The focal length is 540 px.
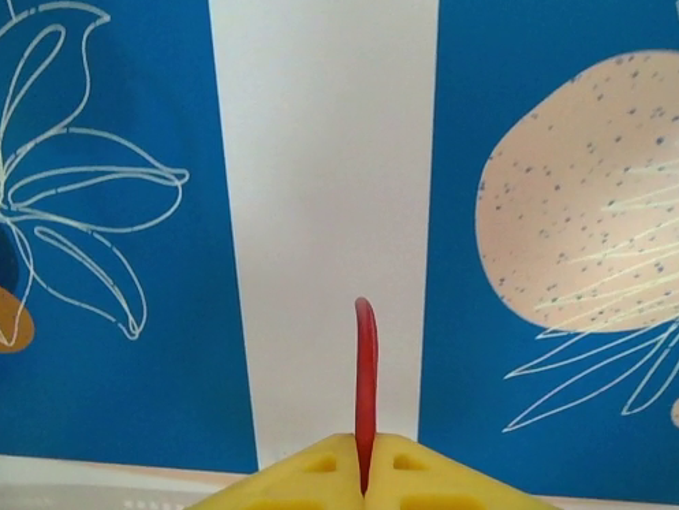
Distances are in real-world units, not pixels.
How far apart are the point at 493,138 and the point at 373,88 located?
0.073 metres

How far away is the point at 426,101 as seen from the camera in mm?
297

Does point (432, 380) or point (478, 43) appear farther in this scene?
point (432, 380)

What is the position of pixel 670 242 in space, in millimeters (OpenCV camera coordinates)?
(195, -7, 308)

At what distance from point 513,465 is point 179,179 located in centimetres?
30.7

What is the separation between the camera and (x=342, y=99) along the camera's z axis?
30.3 centimetres

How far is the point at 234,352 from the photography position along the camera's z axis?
15.00 inches

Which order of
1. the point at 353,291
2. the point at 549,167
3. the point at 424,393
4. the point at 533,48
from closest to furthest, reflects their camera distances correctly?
the point at 533,48
the point at 549,167
the point at 353,291
the point at 424,393

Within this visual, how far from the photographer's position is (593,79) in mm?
281

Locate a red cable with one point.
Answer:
(365, 375)

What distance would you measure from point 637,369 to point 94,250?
1.210 feet

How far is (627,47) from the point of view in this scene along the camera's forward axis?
0.894 ft

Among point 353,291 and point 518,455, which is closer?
point 353,291

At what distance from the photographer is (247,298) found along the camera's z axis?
36.2 cm

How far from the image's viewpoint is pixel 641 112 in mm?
284

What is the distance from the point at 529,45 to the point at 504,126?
43mm

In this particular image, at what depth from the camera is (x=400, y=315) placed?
352 mm

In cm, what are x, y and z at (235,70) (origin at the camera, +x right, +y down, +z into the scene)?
(-5.8, -10.3, 30.5)
